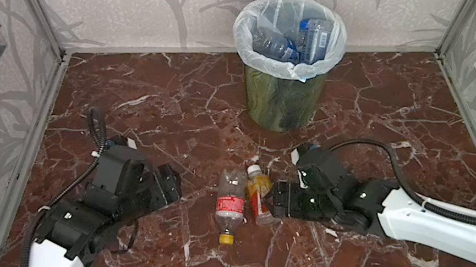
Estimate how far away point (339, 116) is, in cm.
108.7
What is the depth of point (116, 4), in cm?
115.9
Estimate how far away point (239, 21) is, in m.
0.936
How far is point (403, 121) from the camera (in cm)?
108.3
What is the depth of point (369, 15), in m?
1.198
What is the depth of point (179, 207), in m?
0.919
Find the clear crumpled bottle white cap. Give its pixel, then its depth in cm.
(267, 40), 97.8 cm
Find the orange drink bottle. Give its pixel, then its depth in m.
(258, 184), 0.898 m
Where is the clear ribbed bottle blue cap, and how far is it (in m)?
(317, 32), 0.913 m
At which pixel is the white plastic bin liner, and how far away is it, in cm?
(288, 9), 98.8 cm
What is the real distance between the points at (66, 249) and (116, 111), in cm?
62.7
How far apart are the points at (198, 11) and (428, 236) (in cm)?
84.6
